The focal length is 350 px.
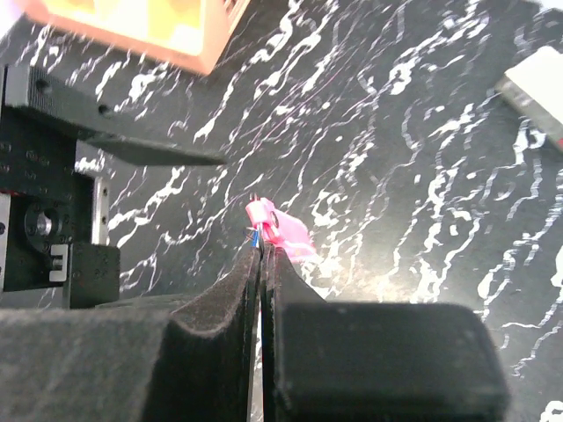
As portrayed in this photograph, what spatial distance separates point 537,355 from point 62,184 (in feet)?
1.399

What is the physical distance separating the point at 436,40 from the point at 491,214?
0.765ft

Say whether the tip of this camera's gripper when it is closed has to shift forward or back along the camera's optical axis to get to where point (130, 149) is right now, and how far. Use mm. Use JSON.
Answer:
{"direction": "forward", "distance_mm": 64}

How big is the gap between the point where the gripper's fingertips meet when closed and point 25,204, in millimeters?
129

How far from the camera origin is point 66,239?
20.4 cm

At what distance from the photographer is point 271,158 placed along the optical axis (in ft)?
1.385

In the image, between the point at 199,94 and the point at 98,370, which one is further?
the point at 199,94

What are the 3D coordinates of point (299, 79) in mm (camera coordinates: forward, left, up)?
(446, -23, 174)

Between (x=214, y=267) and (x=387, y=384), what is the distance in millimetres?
378

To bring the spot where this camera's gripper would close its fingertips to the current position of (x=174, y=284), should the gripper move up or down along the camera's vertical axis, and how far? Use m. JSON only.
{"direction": "down", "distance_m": 0.064}

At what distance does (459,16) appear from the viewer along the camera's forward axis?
0.443 meters

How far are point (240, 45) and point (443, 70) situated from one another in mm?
267

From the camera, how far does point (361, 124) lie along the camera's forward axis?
1.377 feet

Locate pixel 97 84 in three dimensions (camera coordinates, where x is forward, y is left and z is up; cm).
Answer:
(48.5, 26.2, 18.3)

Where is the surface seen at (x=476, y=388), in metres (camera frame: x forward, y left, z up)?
(0.030, -0.017, -0.015)

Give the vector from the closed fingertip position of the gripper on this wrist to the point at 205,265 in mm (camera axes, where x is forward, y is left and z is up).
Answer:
(248, 80, -43)

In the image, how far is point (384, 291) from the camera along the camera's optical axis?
366mm

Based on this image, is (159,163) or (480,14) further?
(480,14)

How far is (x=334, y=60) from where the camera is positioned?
44.8 cm

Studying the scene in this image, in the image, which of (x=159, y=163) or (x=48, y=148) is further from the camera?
(x=159, y=163)

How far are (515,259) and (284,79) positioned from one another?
1.118 ft

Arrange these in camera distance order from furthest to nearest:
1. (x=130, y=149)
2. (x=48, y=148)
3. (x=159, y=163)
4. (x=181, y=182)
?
(x=181, y=182) → (x=159, y=163) → (x=130, y=149) → (x=48, y=148)

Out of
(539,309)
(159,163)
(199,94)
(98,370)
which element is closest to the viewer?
(98,370)

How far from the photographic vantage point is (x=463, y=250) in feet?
1.205

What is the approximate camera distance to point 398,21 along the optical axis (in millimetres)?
452

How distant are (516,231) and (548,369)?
13.6 centimetres

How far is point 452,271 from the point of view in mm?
363
